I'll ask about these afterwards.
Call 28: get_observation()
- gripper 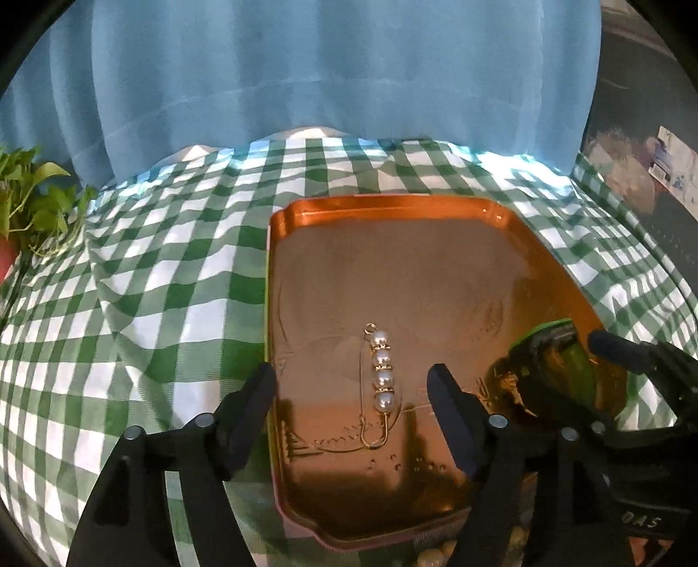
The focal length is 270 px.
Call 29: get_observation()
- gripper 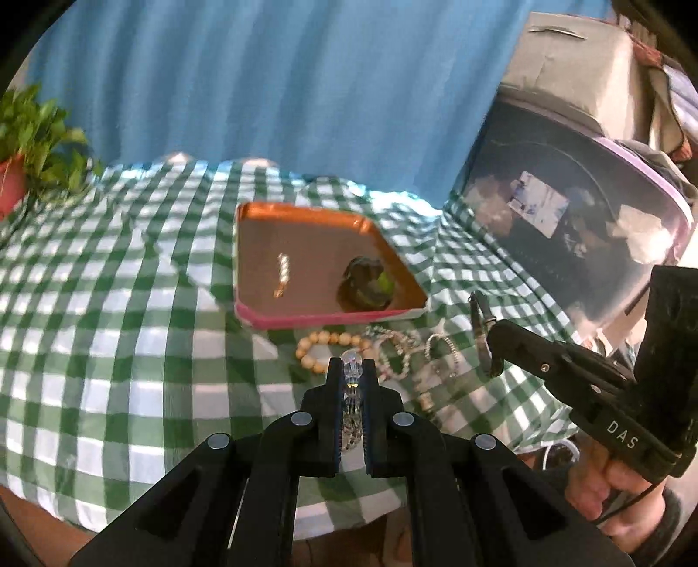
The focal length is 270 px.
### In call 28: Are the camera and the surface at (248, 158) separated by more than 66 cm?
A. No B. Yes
A.

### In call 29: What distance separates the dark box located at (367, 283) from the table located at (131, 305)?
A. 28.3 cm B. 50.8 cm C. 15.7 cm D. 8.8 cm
A.

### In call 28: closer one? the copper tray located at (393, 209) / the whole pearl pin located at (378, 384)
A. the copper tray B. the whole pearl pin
B.

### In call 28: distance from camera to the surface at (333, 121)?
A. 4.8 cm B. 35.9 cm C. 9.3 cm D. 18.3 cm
B.

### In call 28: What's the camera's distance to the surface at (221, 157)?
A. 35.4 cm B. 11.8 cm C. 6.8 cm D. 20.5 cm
A.

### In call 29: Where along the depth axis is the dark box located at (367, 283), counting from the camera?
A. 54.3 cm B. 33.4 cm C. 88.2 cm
B.

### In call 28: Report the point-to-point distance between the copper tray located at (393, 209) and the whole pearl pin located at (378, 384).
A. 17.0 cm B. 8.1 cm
A.

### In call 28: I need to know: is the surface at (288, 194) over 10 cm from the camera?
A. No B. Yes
B.

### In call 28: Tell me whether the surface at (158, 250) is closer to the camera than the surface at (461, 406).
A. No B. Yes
A.

